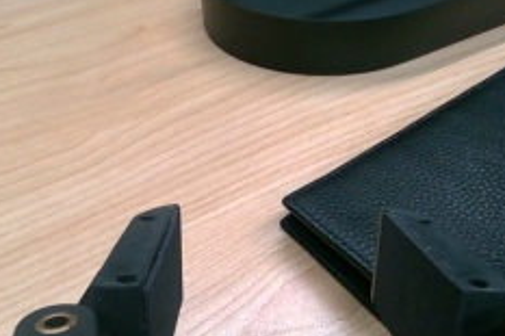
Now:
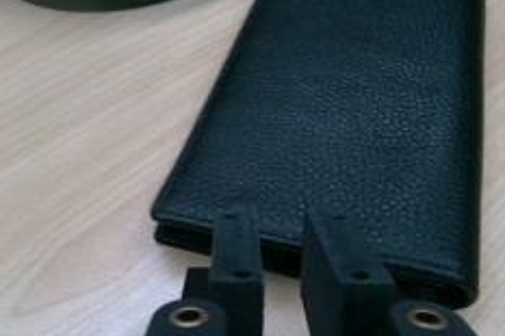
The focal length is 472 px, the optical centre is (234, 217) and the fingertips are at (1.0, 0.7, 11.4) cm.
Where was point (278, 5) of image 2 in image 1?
[496, 94]
